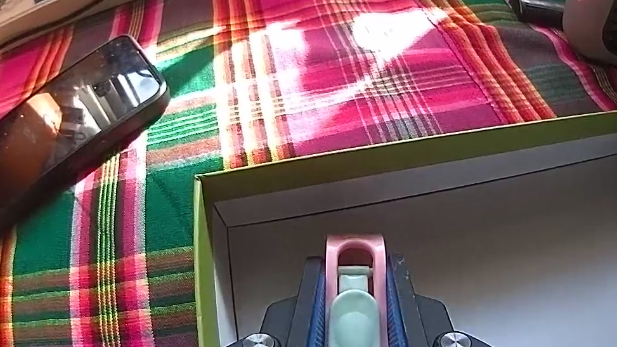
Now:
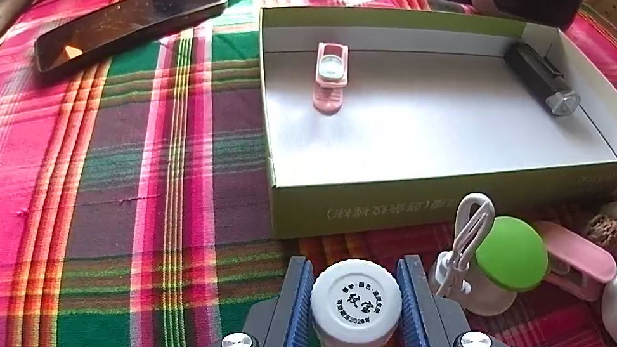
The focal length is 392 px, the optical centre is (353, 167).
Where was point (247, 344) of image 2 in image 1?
on the gripper
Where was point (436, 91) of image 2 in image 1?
[539, 279]
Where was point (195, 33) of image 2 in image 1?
[122, 170]
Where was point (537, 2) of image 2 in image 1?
out of view
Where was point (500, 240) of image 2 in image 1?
out of view
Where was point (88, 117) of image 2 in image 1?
out of view
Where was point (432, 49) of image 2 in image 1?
[528, 171]
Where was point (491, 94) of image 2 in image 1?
out of view
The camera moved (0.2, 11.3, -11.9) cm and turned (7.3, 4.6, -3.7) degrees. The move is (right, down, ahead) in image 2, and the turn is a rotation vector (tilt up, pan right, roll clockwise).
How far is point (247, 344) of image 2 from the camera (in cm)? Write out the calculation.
In image 1: it moves with the camera, so can't triangulate
Estimated depth ≈ 7.8 cm
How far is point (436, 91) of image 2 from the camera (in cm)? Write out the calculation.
In image 1: (539, 279)
Lens distortion: too large to triangulate
Estimated depth ≈ 24.8 cm
